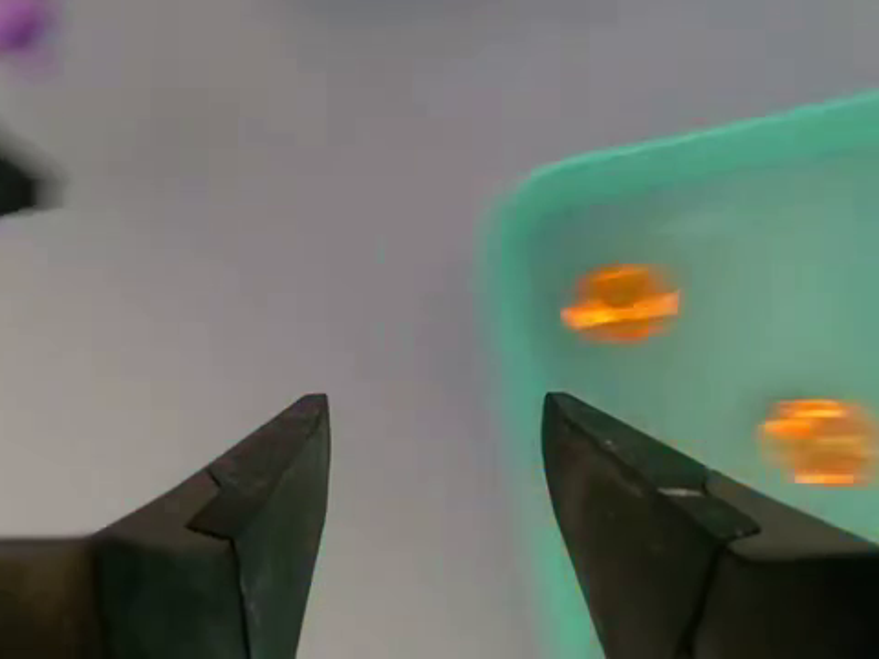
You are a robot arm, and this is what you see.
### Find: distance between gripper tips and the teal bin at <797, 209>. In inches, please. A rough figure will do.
5

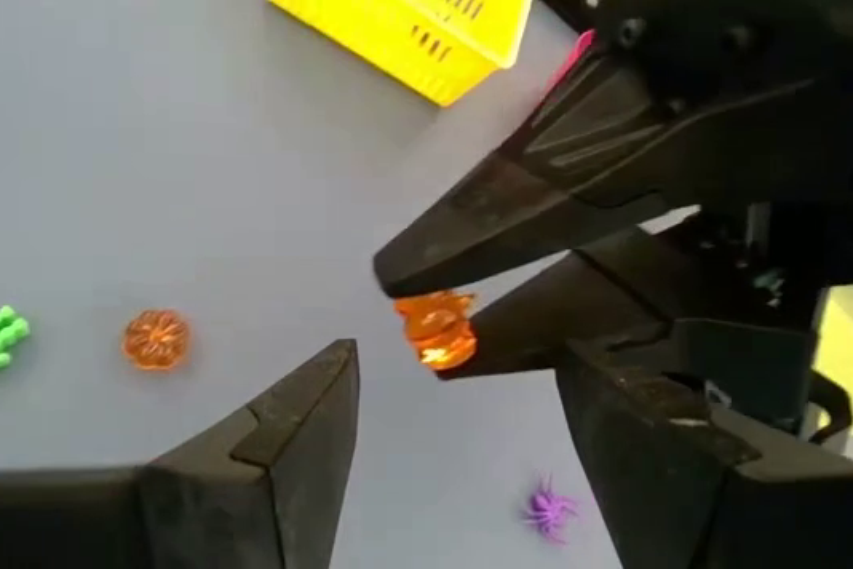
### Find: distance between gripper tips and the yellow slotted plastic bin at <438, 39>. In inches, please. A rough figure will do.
9

